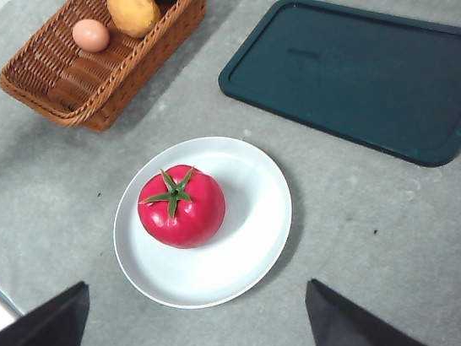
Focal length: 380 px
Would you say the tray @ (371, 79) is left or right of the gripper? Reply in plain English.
To bring the tool in line with the tray @ (371, 79), nudge it right.
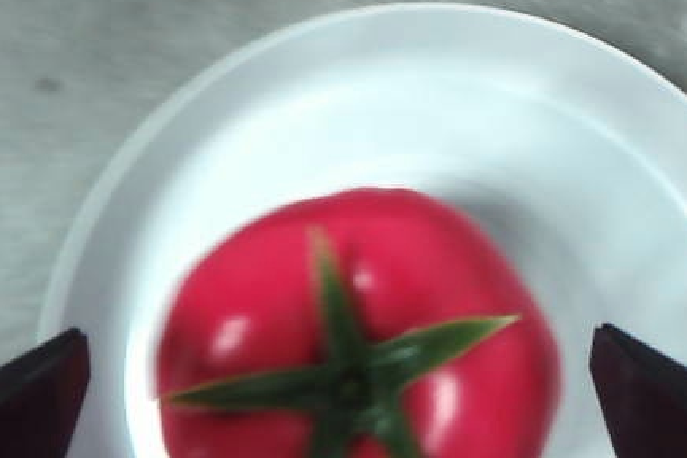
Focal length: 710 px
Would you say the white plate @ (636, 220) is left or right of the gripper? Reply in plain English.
To bring the tool in line with the white plate @ (636, 220), nudge it right.
